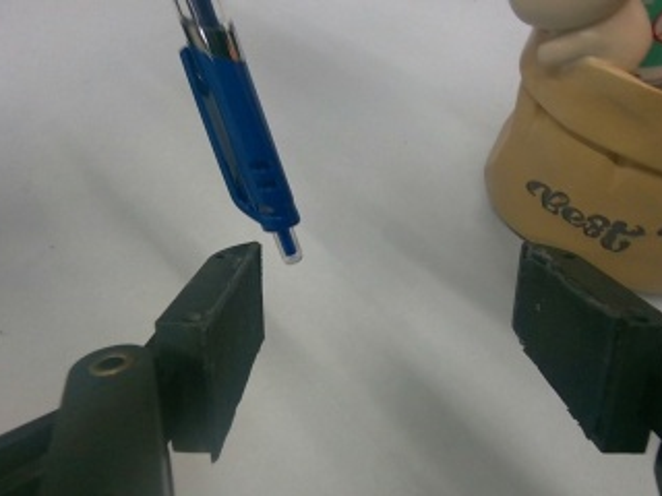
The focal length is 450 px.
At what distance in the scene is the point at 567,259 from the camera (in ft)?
0.29

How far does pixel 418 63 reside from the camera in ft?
0.73

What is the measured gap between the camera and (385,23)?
0.804 ft

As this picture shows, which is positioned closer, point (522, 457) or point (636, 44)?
point (636, 44)

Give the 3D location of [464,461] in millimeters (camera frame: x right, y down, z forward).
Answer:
(39, 63, 129)

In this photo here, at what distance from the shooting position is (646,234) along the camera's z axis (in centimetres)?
11.4

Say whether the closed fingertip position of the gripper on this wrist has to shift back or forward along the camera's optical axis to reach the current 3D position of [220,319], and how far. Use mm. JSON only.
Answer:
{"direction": "back", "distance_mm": 40}

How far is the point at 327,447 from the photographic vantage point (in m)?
0.14

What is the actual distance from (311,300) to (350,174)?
6.0 centimetres

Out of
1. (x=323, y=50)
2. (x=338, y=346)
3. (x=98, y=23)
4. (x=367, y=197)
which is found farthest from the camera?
(x=98, y=23)

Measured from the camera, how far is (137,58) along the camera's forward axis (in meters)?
0.28

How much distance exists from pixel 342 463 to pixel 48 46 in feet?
1.08

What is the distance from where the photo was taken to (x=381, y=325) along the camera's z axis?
156 millimetres

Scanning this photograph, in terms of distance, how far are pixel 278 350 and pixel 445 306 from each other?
61 mm

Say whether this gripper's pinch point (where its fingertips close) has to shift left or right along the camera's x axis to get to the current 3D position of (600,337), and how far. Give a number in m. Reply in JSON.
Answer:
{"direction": "right", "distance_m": 0.030}

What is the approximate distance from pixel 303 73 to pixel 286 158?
0.06m

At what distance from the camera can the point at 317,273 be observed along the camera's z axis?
0.566ft

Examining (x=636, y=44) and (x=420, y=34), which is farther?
(x=420, y=34)

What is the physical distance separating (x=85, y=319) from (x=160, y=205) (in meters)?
0.06

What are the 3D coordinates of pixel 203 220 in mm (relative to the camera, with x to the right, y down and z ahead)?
(-56, -12, 200)

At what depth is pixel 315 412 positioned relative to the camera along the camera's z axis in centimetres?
14.6

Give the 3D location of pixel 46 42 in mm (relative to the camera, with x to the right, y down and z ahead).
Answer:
(-194, -140, 312)

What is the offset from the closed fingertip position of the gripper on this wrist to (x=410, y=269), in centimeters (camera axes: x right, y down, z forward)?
(1.6, 0.0, 5.3)

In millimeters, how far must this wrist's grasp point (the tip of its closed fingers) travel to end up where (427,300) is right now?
51

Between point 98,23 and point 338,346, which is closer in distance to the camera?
point 338,346

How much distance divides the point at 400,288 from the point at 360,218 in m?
0.04

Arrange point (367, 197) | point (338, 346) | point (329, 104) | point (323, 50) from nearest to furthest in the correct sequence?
point (338, 346), point (367, 197), point (329, 104), point (323, 50)
